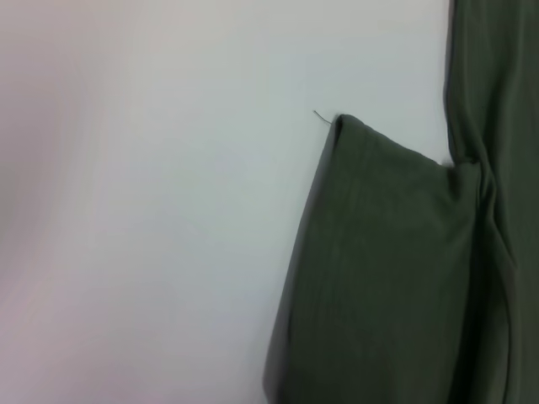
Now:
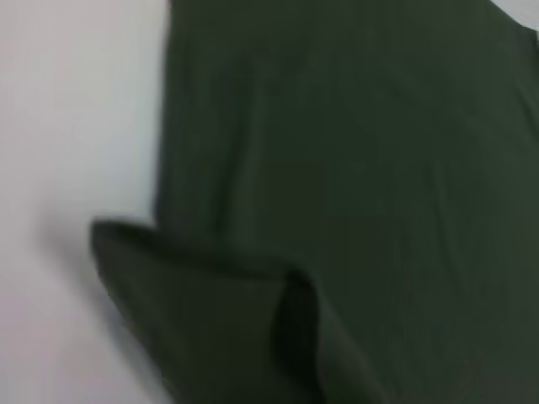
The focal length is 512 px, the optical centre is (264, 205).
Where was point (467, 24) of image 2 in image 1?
out of view
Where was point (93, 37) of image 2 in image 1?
out of view
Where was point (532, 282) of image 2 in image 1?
out of view
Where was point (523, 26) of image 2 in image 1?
out of view
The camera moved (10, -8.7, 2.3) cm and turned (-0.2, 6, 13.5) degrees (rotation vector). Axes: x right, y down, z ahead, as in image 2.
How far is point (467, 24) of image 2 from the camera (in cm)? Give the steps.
In image 1: out of view, so can't triangulate
Estimated depth ≈ 58.4 cm
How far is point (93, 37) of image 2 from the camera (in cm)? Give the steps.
In image 1: out of view, so can't triangulate
Estimated depth ≈ 28.7 cm
